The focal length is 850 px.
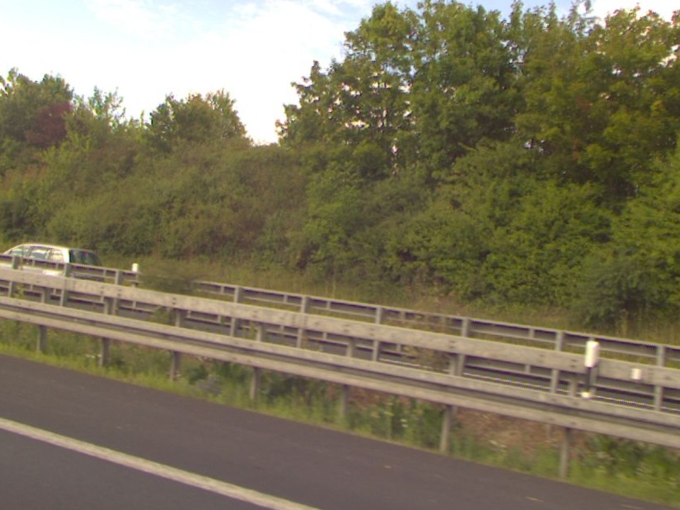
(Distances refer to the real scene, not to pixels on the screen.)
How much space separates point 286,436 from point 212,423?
0.79 meters

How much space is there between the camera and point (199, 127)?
162 ft

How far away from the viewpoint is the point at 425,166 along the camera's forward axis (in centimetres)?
3714

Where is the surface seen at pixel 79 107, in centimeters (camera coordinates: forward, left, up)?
(5356, 1661, 905)

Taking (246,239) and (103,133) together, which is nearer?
(246,239)

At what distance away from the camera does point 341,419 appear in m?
9.82

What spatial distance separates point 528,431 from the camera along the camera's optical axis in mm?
11445

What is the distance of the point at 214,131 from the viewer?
50.2 m

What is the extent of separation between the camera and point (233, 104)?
53765 mm

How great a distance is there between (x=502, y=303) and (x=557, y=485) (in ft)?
79.9

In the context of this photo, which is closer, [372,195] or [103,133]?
[372,195]

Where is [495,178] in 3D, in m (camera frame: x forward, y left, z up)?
(34.37, -6.11, 2.88)

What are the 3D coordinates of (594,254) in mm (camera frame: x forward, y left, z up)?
(31264, -9108, -15)

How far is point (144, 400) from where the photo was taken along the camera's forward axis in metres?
9.56

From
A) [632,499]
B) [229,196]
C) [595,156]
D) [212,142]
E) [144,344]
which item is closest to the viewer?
[632,499]

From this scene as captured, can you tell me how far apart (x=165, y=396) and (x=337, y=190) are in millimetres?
26671

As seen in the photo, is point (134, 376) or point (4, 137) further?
point (4, 137)

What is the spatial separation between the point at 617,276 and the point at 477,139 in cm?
963

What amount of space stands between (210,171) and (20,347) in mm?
32942

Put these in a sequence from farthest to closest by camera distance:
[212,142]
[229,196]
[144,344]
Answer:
[212,142]
[229,196]
[144,344]

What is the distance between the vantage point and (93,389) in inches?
384

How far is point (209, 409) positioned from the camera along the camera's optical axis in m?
9.50

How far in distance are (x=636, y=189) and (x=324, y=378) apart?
2677 cm
